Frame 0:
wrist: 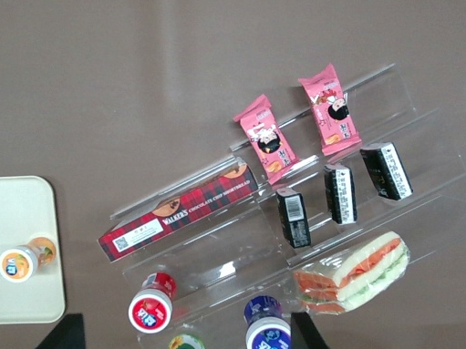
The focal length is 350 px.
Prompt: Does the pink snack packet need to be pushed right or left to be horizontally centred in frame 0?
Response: left

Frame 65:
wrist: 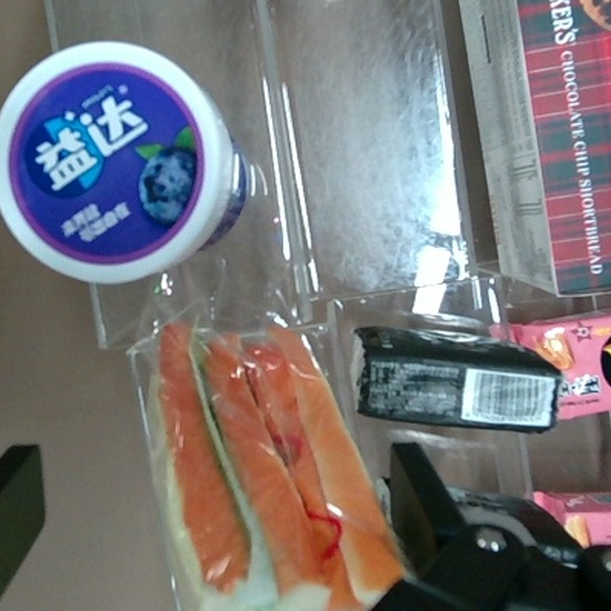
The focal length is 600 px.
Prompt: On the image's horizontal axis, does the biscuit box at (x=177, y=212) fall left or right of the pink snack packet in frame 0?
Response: left

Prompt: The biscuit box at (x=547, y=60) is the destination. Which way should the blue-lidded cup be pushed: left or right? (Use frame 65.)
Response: right

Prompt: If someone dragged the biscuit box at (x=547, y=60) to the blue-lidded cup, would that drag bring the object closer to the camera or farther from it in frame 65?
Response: closer

